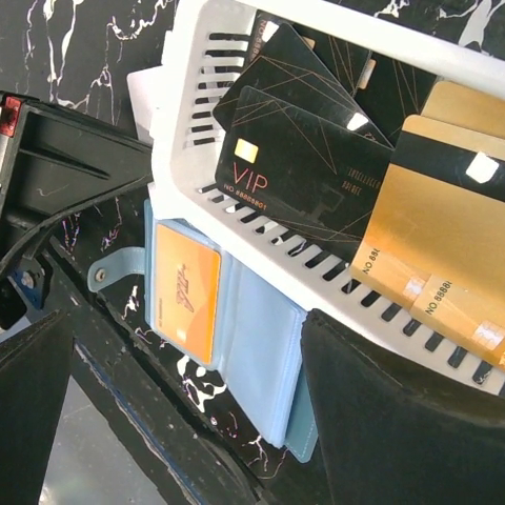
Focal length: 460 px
Jaw opening for the black card at (x=301, y=167)?
A: 0.033 meters
B: 0.051 meters
C: 0.077 meters
D: 0.022 meters
-> B
Quick question, how long is the black card at (x=301, y=167)?
A: 0.128 meters
B: 0.074 meters
-> B
Estimate the distance from the camera to the basket.
A: 0.283 meters
B: 0.405 meters
C: 0.198 meters
-> C
